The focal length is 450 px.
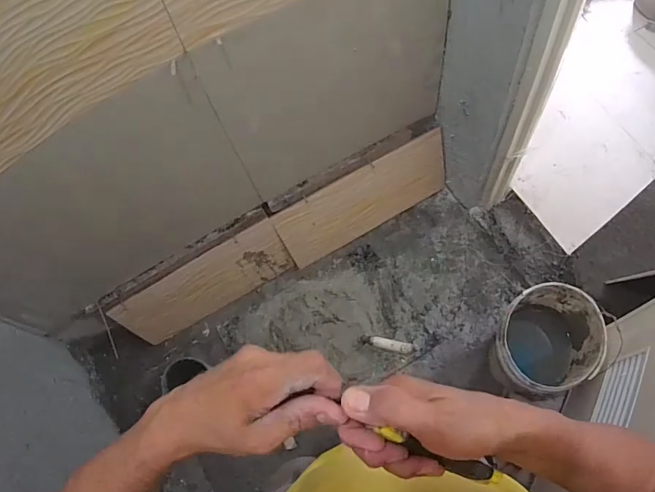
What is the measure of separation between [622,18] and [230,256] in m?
2.308

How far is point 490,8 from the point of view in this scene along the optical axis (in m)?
0.839

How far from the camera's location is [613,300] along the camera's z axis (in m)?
1.344

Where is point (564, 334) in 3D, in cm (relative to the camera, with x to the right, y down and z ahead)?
(78.8, 31.6, 135.2)

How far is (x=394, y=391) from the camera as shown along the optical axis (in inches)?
10.96

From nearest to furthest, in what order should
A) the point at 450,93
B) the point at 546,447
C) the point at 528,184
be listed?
the point at 546,447, the point at 450,93, the point at 528,184

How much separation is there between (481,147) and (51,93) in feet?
3.702

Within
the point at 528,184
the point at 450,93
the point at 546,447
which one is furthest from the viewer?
the point at 528,184

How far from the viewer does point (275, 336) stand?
1500 mm

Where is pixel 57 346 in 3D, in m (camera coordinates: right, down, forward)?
(-0.977, 0.373, 1.379)

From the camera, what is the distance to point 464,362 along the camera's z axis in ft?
4.577

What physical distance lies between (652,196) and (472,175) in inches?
29.96

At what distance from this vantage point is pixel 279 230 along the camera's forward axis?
1406 mm

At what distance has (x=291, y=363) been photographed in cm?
28.9

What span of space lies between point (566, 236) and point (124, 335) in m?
1.594

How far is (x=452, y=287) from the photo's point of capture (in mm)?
1509

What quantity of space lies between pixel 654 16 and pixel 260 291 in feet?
7.849

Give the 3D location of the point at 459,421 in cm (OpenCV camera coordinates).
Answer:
(8.1, 11.3, 26.3)

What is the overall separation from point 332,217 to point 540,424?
117.5cm

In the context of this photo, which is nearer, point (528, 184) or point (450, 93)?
point (450, 93)

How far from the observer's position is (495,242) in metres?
1.515
